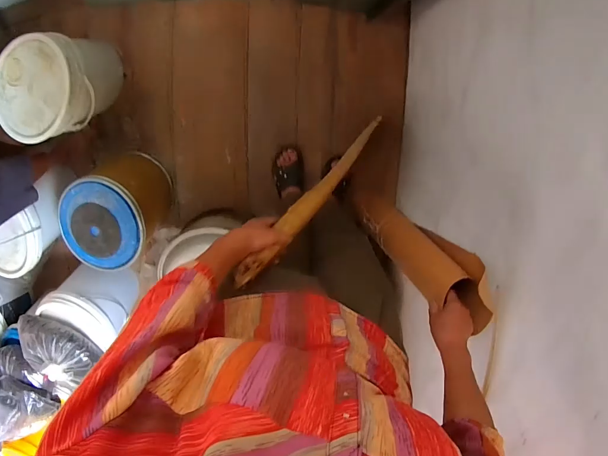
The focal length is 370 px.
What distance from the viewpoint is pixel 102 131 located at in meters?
1.134

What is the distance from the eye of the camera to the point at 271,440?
8.27 inches

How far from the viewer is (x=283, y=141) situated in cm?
117.6

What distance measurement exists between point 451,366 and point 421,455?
31.7 centimetres

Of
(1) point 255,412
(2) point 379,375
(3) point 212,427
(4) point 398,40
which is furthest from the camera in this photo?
(4) point 398,40

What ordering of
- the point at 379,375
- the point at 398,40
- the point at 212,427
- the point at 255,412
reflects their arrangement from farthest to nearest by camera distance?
the point at 398,40
the point at 379,375
the point at 255,412
the point at 212,427

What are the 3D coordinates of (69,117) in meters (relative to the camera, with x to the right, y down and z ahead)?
(-0.633, -0.296, 0.802)

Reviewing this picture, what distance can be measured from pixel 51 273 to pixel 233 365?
1.556 m

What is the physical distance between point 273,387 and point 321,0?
3.550 ft

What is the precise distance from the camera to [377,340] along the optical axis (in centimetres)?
55.5

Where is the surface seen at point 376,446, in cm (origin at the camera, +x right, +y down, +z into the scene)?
(5.4, 16.2, 23.2)

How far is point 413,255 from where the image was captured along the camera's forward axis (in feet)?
2.564

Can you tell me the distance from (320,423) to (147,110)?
3.870 feet

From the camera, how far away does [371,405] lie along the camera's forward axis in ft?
0.944

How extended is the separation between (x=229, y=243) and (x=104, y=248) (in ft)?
2.214

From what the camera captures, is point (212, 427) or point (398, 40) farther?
point (398, 40)

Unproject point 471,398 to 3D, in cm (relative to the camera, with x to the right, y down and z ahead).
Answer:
(24.7, 25.2, 45.5)

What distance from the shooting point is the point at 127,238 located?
3.188 feet

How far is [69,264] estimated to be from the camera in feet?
4.452

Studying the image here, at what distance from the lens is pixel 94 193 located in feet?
2.992

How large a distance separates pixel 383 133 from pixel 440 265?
60.9 centimetres

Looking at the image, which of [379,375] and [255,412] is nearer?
[255,412]
